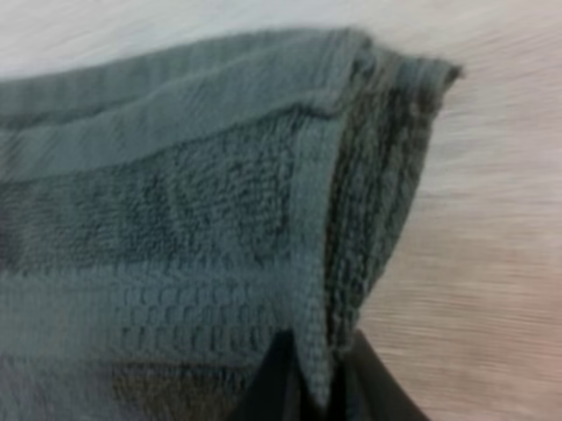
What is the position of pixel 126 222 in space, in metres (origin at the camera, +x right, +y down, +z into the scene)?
(-0.049, 0.001, 0.163)

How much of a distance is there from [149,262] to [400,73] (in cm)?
8.9

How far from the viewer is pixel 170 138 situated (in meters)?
0.156

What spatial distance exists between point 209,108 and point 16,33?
0.090 m

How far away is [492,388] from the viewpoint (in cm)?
18.6

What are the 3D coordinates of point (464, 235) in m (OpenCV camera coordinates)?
(0.061, 0.006, 0.185)

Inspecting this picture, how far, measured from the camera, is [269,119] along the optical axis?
14.2cm

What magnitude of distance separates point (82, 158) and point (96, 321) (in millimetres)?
51

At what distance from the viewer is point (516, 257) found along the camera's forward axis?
0.606ft

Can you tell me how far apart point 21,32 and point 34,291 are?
0.092m

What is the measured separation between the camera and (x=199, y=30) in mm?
183

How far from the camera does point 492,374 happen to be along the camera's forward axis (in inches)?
7.33

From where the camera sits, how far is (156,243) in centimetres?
15.8

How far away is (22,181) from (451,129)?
0.465ft

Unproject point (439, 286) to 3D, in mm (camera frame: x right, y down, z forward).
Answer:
(53, 23, 185)

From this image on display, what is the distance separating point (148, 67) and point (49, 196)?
52 mm

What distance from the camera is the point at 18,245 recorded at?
0.171 metres

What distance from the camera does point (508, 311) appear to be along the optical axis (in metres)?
0.185
